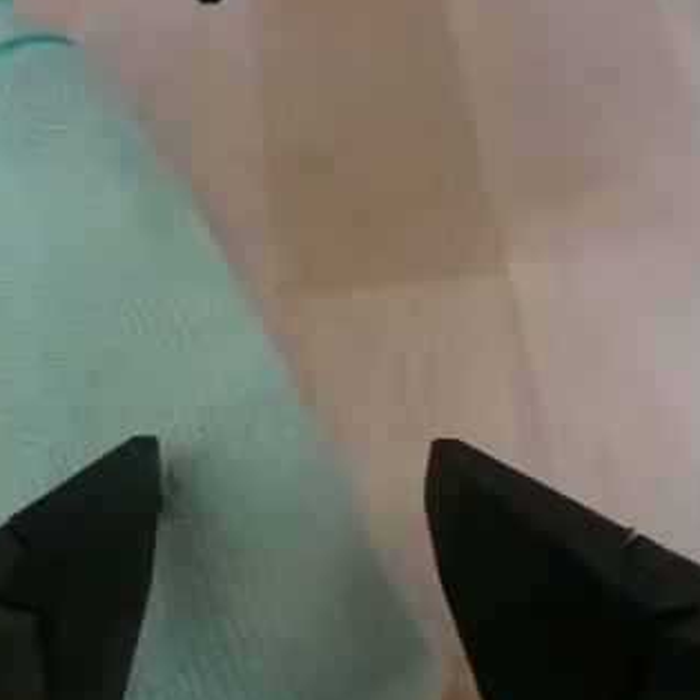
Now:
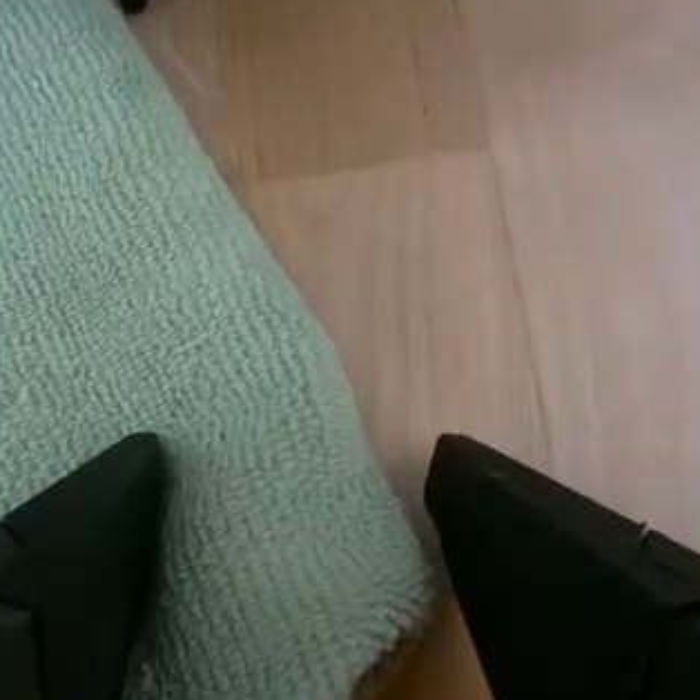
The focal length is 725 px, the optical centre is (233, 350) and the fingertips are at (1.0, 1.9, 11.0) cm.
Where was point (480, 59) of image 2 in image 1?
[492, 187]
